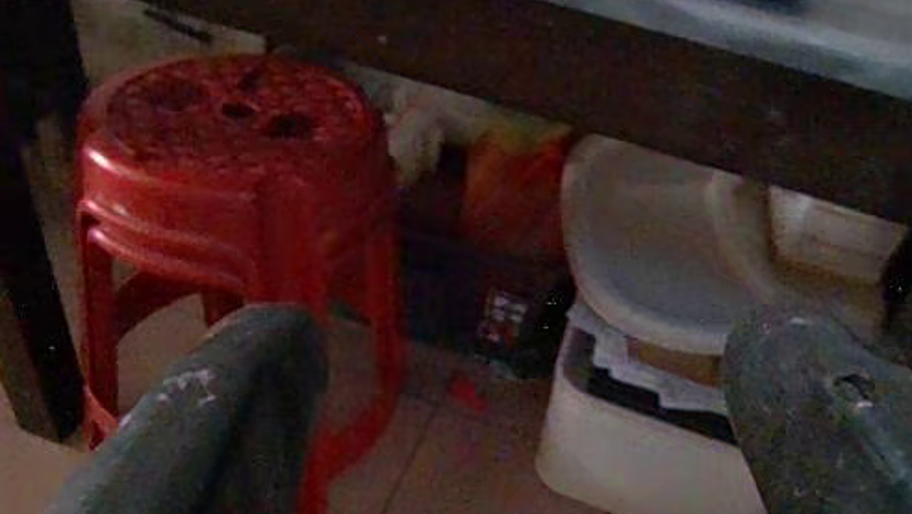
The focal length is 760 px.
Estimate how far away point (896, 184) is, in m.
0.42
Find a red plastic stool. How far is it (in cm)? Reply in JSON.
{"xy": [232, 195], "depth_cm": 64.7}
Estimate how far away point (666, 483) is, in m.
0.97
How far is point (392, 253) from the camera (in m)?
0.91
